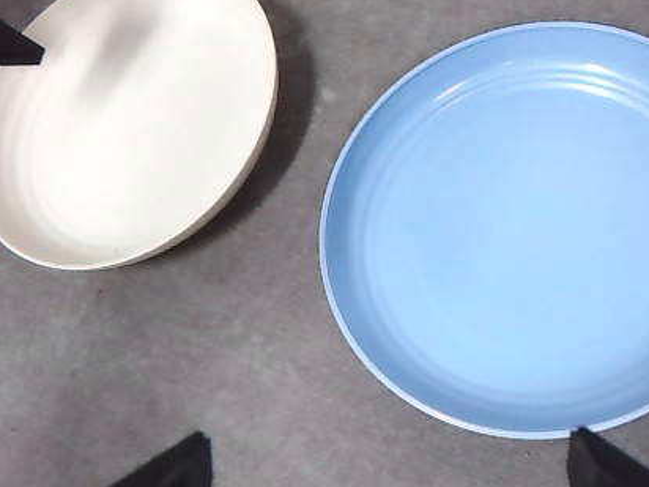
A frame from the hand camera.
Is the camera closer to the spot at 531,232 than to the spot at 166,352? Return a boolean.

true

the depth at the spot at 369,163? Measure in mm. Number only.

365

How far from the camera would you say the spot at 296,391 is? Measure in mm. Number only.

353

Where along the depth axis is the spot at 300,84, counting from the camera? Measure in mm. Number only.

419

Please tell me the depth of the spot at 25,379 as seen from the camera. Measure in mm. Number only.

414

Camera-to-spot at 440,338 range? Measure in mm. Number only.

329

